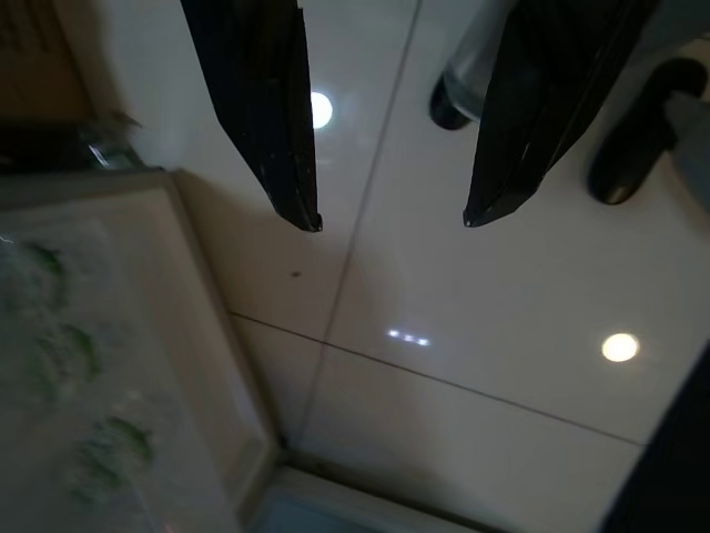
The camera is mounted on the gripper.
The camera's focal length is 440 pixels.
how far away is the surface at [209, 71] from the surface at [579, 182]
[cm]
52.3 cm

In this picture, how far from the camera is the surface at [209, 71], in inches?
2.7 in

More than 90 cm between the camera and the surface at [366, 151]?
No

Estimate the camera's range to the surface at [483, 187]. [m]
0.098 m

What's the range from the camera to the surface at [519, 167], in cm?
8.1 cm

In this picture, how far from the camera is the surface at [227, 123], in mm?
75 mm

